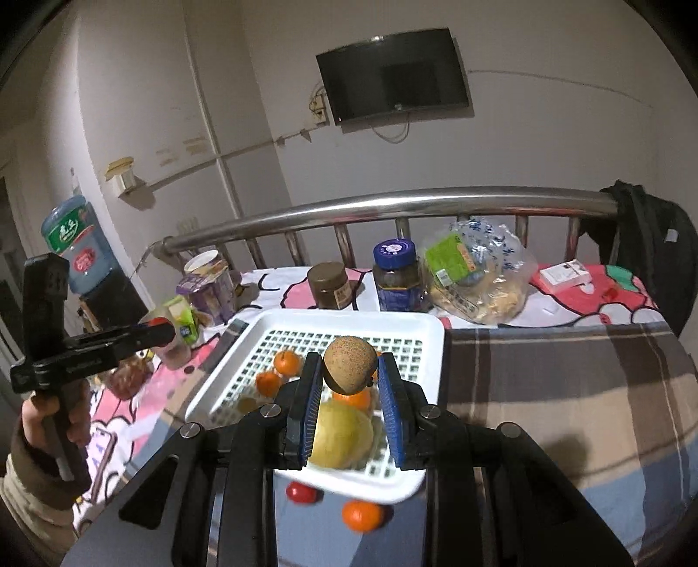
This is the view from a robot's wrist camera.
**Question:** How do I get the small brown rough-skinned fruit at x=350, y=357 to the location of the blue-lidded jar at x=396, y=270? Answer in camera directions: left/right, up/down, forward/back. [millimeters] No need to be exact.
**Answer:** 69 millimeters to the right, then 59 millimeters up, then 259 millimeters forward.

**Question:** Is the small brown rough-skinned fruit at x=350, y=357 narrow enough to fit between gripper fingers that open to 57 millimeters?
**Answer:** Yep.

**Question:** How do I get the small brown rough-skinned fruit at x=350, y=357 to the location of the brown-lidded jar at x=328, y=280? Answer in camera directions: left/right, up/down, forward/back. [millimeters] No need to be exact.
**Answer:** 33 millimeters to the left, then 48 millimeters up, then 346 millimeters forward.

